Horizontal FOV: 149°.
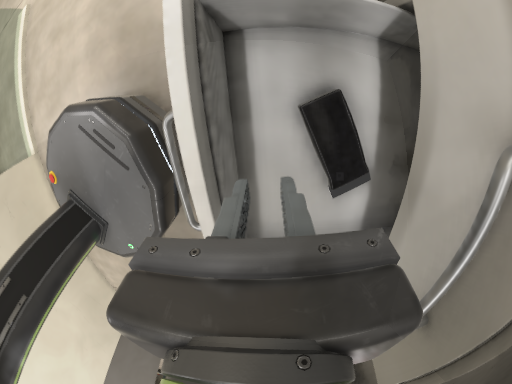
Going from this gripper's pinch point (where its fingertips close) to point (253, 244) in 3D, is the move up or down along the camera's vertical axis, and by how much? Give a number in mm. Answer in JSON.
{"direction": "down", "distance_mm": 24}

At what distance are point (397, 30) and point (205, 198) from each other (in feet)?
0.978

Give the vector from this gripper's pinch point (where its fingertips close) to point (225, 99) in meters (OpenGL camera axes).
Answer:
(-0.045, 0.109, -0.052)

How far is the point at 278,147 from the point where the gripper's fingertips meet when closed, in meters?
0.127

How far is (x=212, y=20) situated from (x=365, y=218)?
0.391 meters

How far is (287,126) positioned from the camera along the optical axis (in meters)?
0.257

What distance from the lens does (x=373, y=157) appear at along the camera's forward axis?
0.271 m

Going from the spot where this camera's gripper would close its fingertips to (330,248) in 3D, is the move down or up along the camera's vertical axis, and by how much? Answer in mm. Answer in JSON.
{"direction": "down", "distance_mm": 24}

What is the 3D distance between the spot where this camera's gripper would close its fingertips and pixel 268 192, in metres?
0.145

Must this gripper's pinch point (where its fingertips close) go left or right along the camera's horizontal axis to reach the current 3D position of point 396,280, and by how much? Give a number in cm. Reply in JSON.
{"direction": "right", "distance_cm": 3.9}

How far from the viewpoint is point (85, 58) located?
16.52 inches

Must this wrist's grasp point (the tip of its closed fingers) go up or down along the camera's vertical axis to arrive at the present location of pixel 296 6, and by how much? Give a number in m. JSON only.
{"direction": "up", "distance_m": 0.179}

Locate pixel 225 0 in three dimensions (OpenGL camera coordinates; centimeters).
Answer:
(-2.7, 16.6, -10.8)

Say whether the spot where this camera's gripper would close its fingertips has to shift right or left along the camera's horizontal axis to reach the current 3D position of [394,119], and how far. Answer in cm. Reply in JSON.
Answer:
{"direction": "right", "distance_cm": 21.1}

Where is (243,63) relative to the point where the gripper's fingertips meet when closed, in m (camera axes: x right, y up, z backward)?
(-0.024, 0.165, -0.052)

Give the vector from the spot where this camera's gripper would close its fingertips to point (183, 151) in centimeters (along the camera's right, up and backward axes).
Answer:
(-6.3, 2.8, 2.5)

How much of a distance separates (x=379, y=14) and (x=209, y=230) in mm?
283

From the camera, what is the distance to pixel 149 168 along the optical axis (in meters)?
0.383

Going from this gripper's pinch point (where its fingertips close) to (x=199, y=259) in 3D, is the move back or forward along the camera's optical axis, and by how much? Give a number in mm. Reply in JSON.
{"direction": "back", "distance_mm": 95}

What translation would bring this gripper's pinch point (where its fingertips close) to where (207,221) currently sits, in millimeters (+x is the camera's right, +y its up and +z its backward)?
(-51, -30, -7)
